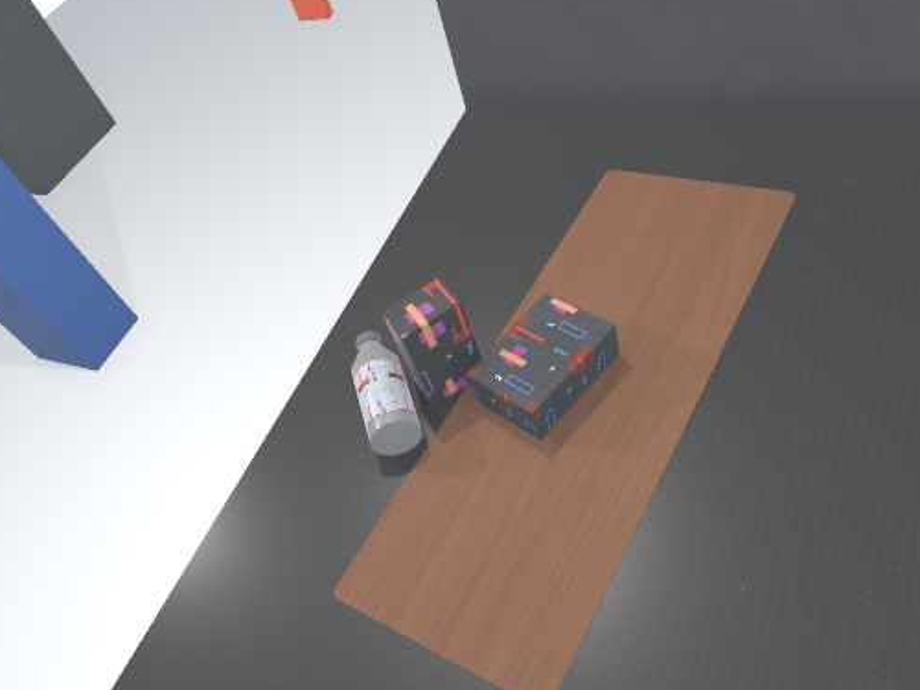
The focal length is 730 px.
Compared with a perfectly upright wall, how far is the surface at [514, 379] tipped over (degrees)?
about 90 deg

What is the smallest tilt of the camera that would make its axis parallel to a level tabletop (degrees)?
about 46 deg

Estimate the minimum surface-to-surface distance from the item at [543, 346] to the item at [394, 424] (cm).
about 6 centimeters

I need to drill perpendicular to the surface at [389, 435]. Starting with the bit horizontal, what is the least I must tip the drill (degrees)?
about 1 deg

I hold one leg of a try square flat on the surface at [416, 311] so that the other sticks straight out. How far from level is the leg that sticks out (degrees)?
about 90 deg

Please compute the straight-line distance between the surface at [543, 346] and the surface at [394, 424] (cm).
about 18 centimeters

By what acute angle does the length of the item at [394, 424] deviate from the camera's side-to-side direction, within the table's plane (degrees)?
about 74 deg

